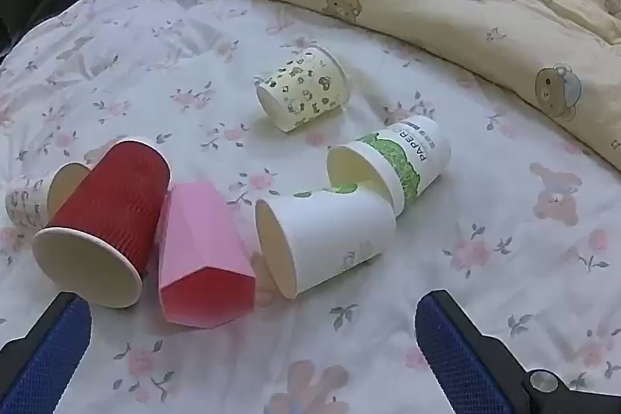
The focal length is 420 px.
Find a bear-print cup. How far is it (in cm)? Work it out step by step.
Position in the image: (304, 89)
Edge pixels: (289, 59), (316, 118)
Size in the image = √((316 − 289)² + (118 − 59)²) = 65 px
Actual size ≈ 6.3 cm
Distance from the camera = focal length × actual size / size in the image = 420 × 6.3 / 65 = 40.7 cm
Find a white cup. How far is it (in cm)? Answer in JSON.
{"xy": [324, 239], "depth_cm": 25.2}
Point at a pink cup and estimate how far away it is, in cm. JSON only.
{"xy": [201, 254], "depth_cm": 25.3}
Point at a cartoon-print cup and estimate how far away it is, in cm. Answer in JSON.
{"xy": [32, 195], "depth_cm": 31.6}
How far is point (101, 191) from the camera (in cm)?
28.8
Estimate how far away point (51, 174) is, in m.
0.319
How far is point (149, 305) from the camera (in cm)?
30.1
